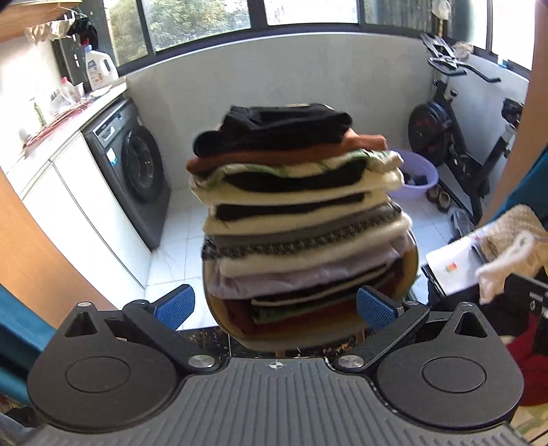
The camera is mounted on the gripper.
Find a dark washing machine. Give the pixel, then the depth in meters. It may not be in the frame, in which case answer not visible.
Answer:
(134, 172), 1.24 meters
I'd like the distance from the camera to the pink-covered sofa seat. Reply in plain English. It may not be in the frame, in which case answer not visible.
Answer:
not visible
